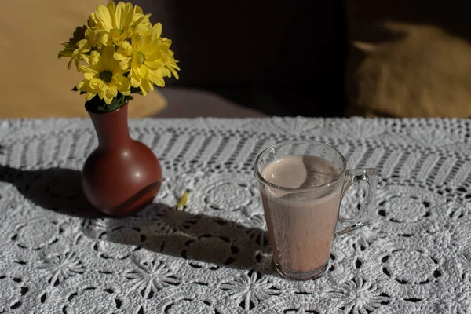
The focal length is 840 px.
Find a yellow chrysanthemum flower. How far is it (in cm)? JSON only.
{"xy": [147, 58], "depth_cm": 74.5}
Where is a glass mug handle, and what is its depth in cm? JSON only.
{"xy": [366, 206], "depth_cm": 77.0}
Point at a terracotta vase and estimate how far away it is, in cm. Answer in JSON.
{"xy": [119, 167], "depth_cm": 81.2}
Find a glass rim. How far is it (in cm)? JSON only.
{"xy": [296, 141], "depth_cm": 76.7}
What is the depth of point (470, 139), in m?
0.919
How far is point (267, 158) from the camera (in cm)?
75.9
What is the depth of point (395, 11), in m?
1.068
